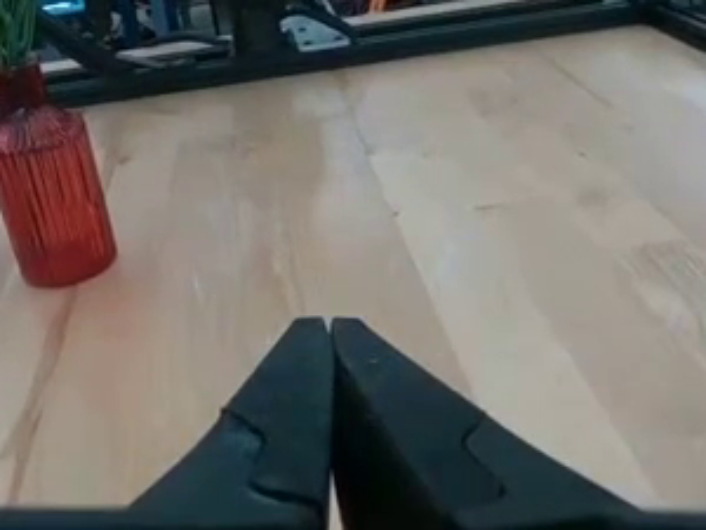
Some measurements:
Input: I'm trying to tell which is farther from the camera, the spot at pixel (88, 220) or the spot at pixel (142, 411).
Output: The spot at pixel (88, 220), I'd say.
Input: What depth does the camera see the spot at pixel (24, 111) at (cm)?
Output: The spot at pixel (24, 111) sits about 38.5 centimeters away.
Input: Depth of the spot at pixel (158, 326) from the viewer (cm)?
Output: Estimated at 38.4 centimeters.
